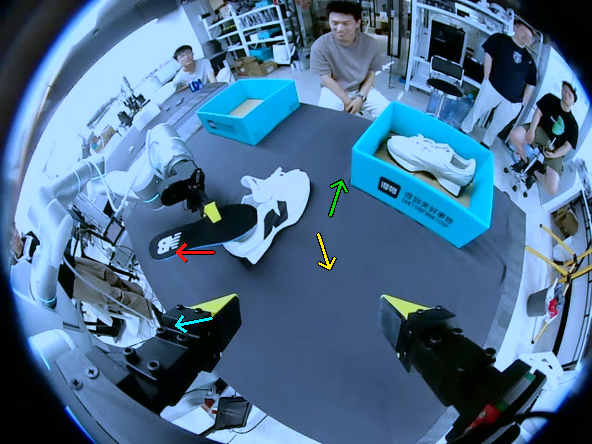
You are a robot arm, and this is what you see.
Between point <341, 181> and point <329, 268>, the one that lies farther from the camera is point <341, 181>.
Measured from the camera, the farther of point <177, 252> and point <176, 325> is point <177, 252>.
